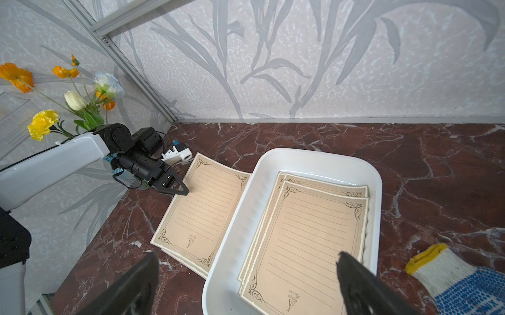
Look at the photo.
Q1. Forward gap along the gripper's pointing direction between gripper tips and the paper @ [188, 236]?
(A) 277 millimetres (B) 147 millimetres
A1. A

Q2. Does the end effector need a leftward or rightward shift to align with the paper @ [188, 236]?
(A) right (B) left
A2. B

